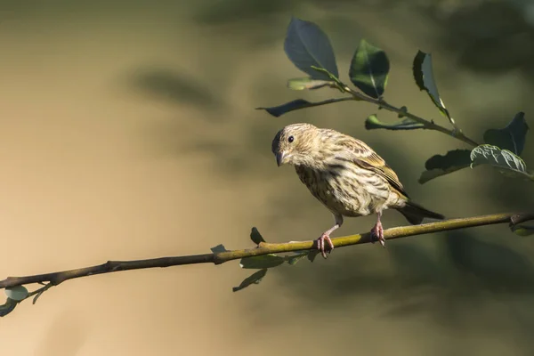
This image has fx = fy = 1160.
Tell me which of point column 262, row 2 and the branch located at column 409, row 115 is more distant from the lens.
point column 262, row 2
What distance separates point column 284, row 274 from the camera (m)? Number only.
0.725
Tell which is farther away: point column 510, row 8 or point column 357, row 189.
point column 357, row 189
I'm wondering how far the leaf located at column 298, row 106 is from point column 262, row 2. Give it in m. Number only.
0.214
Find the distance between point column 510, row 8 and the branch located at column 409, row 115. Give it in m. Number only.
0.120
